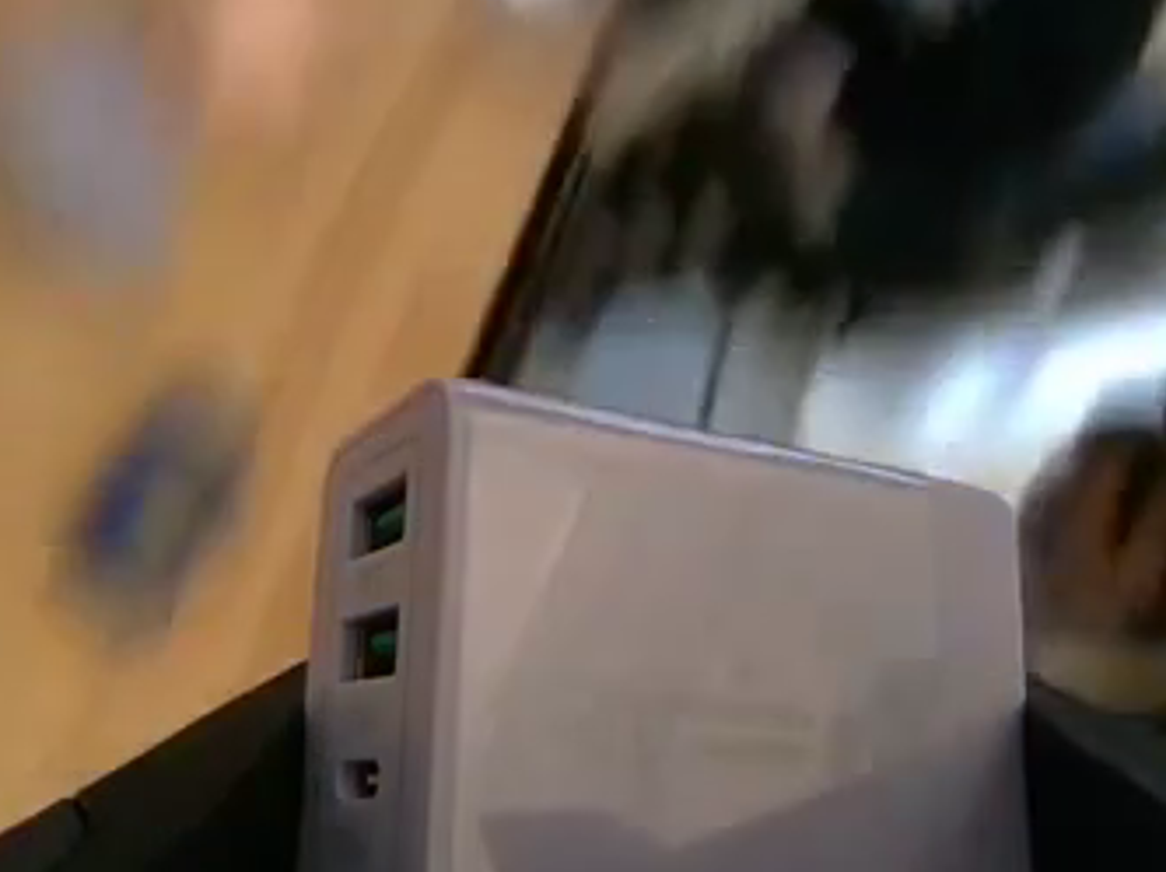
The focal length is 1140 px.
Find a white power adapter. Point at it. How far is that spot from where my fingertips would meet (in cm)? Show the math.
Where the fingertips would meet: at (651, 713), depth ≈ 11.0 cm
White power adapter: at (663, 817), depth ≈ 8.0 cm
Ahead = object depth − fingertip depth = 8.0 − 11.0 = -3.0 cm
Right of the fingertips ≈ -0.2 cm
Down from the fingertips ≈ 0.2 cm
Distance = √(ahead² + right² + down²) = √((-3.0)² + (-0.2)² + 0.2²) = 3.0 cm
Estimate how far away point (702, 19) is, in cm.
65.5
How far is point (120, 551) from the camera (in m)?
0.332
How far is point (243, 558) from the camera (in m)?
0.374
